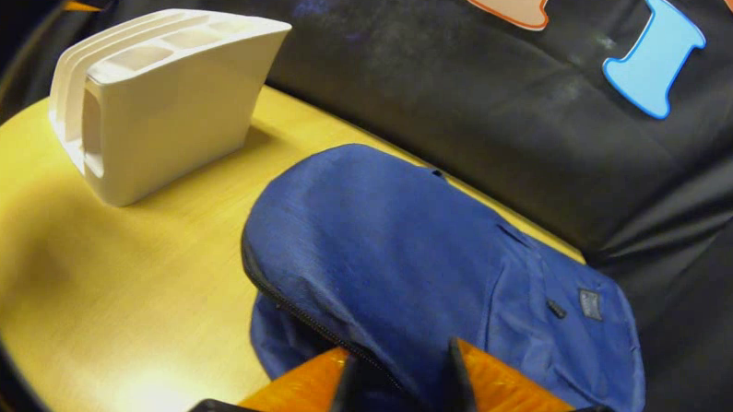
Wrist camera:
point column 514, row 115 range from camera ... 44.1 centimeters.
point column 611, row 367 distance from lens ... 14.5 centimeters.
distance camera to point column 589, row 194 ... 45.6 centimeters.
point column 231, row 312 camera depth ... 18.7 centimeters.
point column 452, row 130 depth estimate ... 50.3 centimeters.
